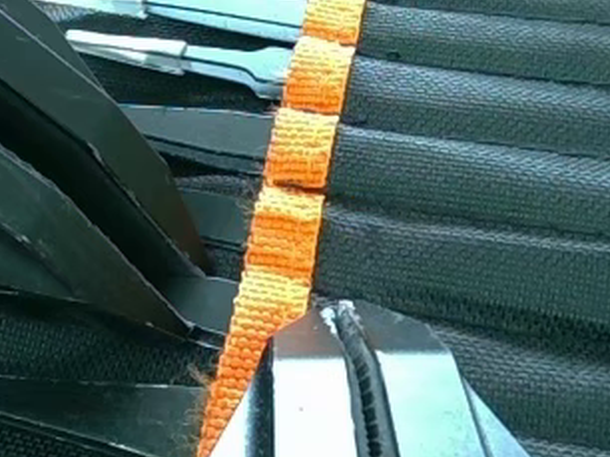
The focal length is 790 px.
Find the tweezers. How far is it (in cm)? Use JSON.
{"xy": [260, 68], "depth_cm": 12.9}
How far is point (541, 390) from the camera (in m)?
0.106
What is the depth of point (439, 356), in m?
0.079
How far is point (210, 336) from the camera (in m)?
0.110
